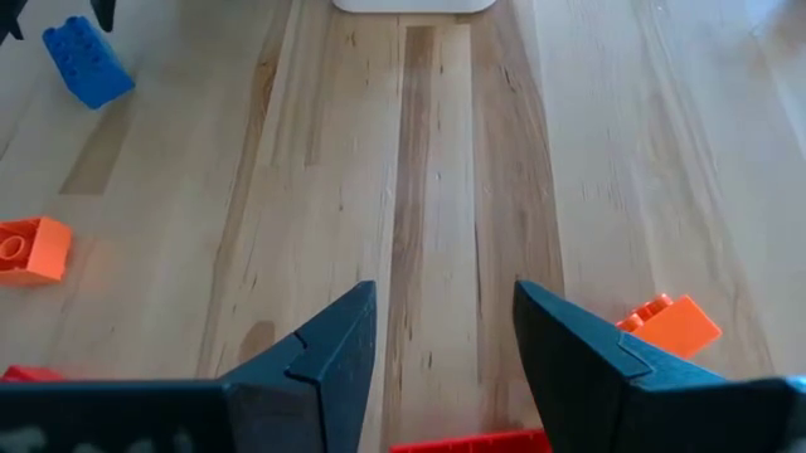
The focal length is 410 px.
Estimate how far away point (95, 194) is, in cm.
25.0
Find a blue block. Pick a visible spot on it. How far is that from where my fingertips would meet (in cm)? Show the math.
Where the fingertips would meet: at (449, 298), depth ≈ 10.9 cm
Blue block: at (96, 77), depth ≈ 26.6 cm
Forward = object depth − fingertip depth = 26.6 − 10.9 = 15.7 cm
Right of the fingertips ≈ -21.7 cm
Down from the fingertips ≈ -11.8 cm
Distance = √(forward² + right² + down²) = √(15.7² + (-21.7)² + (-11.8)²) = 29.3 cm
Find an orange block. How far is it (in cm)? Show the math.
Position in the image: (34, 238)
Edge pixels: (35, 218), (35, 283)
Apparent size = 283 − 218 = 65 px
Actual size ≈ 3.5 cm
Distance = focal length × actual size ÷ apparent size = 410 × 3.5 ÷ 65 = 22.1 cm
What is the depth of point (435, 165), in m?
0.240
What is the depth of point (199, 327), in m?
0.211
